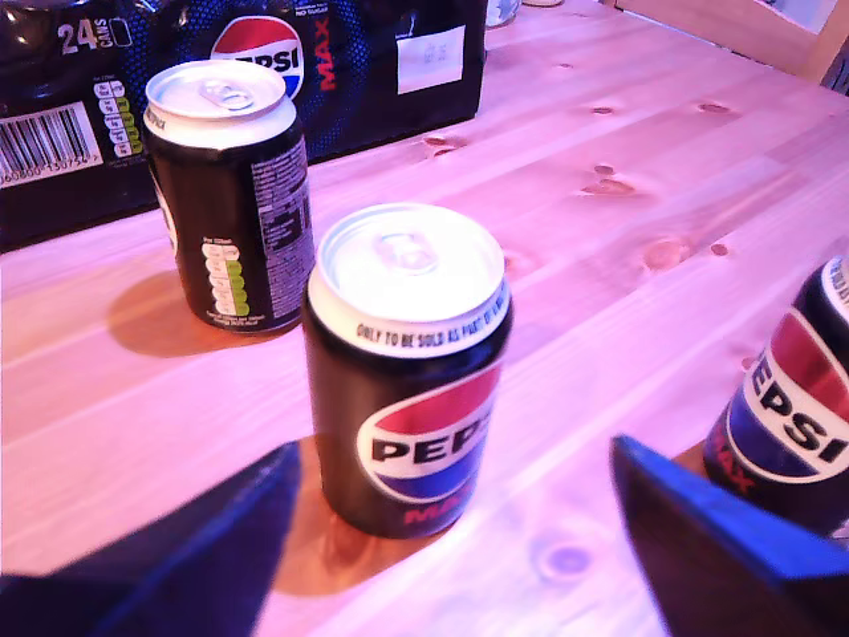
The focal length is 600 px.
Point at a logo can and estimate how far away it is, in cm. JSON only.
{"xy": [405, 373], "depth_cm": 16.2}
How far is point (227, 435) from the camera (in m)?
0.260
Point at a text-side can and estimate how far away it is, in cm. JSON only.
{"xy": [796, 400], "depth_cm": 20.2}
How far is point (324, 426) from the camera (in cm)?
19.6
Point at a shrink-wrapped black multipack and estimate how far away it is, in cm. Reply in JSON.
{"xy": [80, 120], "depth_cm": 32.0}
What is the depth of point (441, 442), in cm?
18.6
